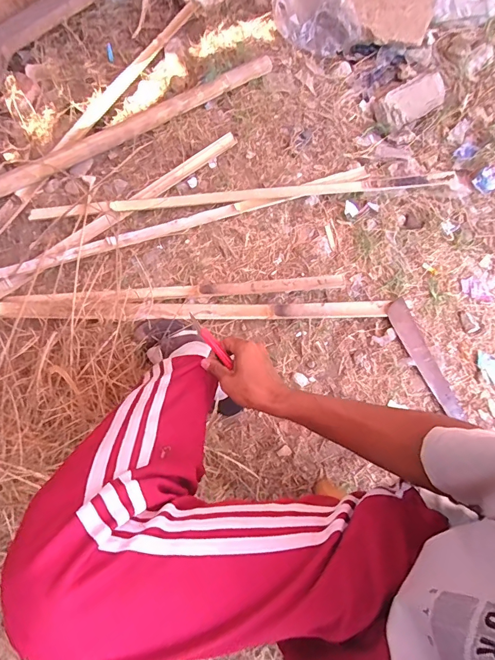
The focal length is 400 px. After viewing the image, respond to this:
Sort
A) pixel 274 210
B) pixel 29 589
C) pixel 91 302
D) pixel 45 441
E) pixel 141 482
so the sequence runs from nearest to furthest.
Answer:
pixel 29 589
pixel 141 482
pixel 45 441
pixel 91 302
pixel 274 210

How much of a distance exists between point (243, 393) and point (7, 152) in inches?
32.18

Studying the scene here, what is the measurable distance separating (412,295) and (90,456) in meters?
0.716

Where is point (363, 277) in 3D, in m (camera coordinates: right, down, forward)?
(0.248, -0.113, 0.859)

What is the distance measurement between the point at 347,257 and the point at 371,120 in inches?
16.24

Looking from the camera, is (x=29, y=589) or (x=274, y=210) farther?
(x=274, y=210)

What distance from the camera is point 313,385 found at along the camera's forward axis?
814 mm

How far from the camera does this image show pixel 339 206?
2.947ft

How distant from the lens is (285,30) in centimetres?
106.8

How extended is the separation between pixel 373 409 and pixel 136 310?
1.722 ft

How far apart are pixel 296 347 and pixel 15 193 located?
68.9cm

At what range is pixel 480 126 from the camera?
976mm

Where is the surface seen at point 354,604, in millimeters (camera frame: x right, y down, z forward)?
(95, 244, 357)

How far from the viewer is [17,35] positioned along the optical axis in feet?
3.151

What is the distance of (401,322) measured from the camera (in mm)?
819

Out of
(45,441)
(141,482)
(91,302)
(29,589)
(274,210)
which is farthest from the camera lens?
(274,210)

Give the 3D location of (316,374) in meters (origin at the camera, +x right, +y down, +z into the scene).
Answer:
(0.141, 0.092, 0.823)

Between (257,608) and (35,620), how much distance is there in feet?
0.548

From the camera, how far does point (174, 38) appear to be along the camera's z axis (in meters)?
1.046

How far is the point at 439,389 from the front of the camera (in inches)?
31.21

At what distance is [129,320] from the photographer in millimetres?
801

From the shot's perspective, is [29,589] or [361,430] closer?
[29,589]

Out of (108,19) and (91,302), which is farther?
(108,19)
